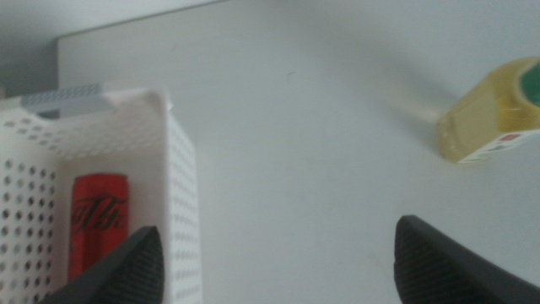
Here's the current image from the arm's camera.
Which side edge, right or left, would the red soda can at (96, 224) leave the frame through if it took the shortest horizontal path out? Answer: left
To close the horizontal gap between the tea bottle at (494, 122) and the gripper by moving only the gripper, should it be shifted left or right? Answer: right
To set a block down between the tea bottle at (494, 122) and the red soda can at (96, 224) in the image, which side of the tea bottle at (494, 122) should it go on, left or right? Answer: left
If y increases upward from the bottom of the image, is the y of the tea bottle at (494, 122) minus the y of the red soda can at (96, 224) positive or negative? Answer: positive
